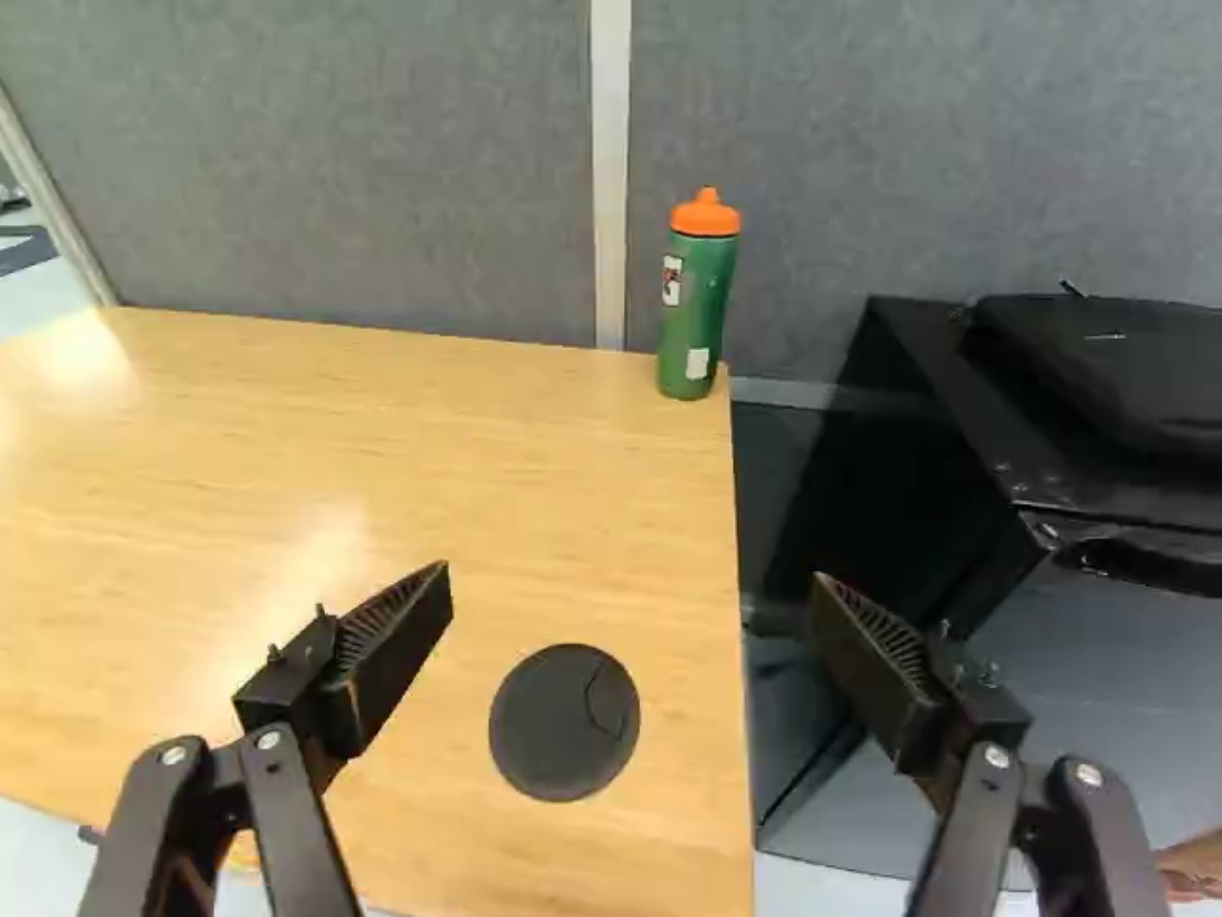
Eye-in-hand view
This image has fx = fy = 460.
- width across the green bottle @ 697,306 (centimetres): 7
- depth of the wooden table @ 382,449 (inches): 19
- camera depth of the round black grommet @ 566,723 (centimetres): 28
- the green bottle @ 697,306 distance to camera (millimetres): 489
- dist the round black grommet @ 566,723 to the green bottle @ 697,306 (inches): 16
